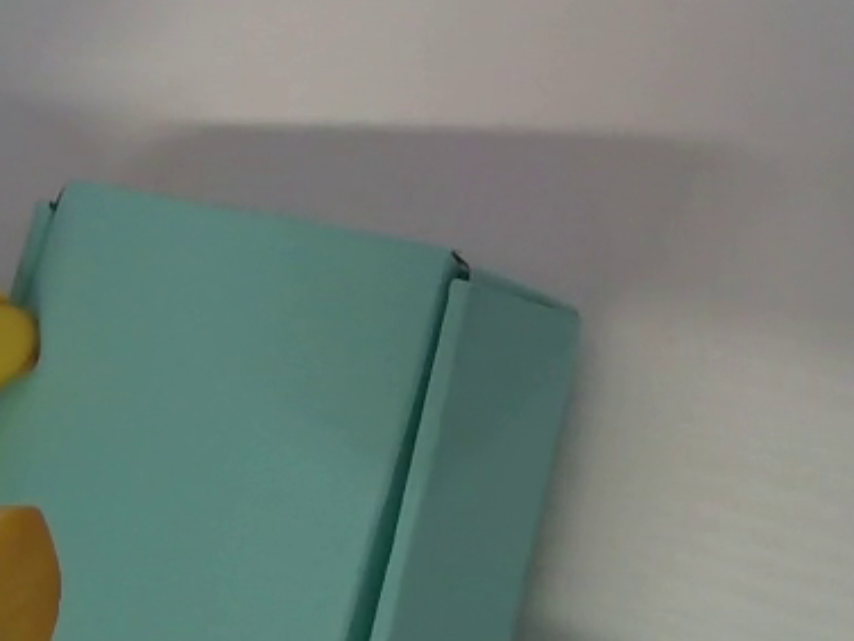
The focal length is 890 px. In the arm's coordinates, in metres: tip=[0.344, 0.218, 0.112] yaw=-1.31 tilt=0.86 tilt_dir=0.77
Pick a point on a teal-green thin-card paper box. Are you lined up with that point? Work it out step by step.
Teal-green thin-card paper box: pixel (279, 431)
Going straight down, the gripper lands at: (751, 498)
Gap right in the image ≈ -0.077 m
Gap up in the image ≈ 0.014 m
Image right, in the arm's axes = (cos(yaw), sin(yaw)) = (cos(-1.31), sin(-1.31)) = (0.258, -0.966)
Image up, in the arm's axes = (-sin(yaw), cos(yaw)) = (0.966, 0.258)
Move = gap right * image right + gap up * image up = -0.077 * (0.258, -0.966) + 0.014 * (0.966, 0.258) = (-0.006, 0.078) m
Goal = tip + move = (0.344, 0.218) + (-0.006, 0.078) = (0.338, 0.296) m
Length of the move = sqrt((-0.006)^2 + 0.078^2) = 0.078 m
Lined up (within 0.02 m)? 0.078 >= 0.02, so no
